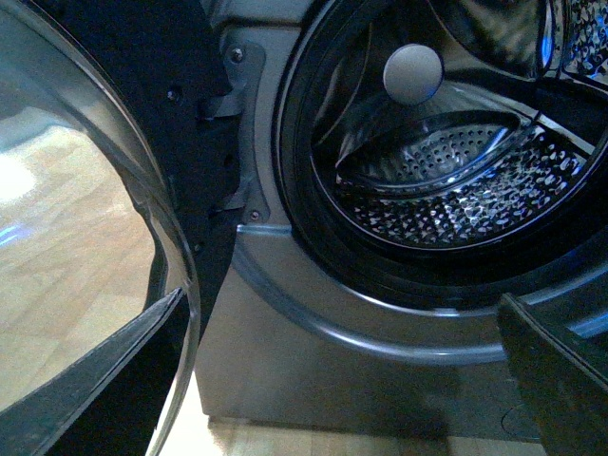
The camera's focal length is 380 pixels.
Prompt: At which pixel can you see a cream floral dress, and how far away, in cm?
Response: I don't see the cream floral dress anywhere in the frame.

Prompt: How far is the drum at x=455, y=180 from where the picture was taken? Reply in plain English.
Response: Looking through the camera, the drum at x=455, y=180 is about 76.8 centimeters away.

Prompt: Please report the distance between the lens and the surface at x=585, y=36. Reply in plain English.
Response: Seen from the camera, the surface at x=585, y=36 lies at a depth of 58.8 centimeters.

